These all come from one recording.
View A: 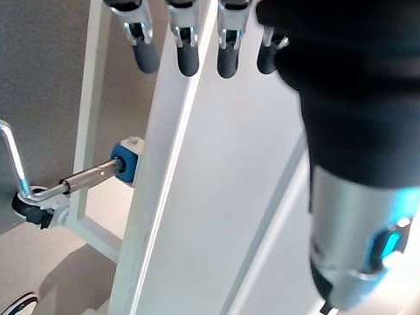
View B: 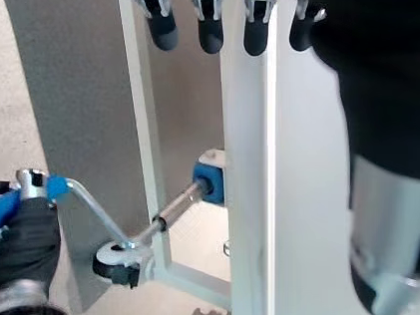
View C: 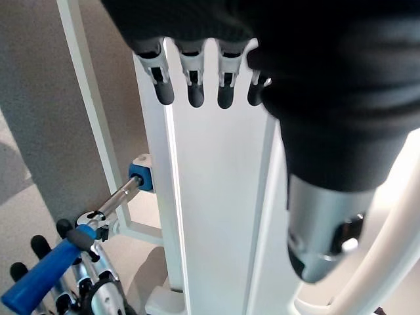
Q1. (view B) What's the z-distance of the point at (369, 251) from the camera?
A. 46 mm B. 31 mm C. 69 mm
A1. C.

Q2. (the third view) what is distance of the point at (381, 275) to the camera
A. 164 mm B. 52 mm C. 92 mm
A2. A.

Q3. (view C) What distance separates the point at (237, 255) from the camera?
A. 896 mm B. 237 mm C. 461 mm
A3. B.

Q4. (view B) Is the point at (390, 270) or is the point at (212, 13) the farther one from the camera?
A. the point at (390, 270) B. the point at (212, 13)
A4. B.

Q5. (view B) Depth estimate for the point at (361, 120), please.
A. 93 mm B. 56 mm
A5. B.

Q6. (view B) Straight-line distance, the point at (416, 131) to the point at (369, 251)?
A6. 33 mm

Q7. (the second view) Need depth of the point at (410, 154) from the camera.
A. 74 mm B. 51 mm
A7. B.

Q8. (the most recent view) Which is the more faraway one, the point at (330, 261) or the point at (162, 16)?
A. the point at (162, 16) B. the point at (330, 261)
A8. B.

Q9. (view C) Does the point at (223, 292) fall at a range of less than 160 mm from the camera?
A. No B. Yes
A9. A.

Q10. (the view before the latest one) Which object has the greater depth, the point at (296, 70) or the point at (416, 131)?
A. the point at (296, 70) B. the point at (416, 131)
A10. A.

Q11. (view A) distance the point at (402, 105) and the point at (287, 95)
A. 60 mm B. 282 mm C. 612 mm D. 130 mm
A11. D.

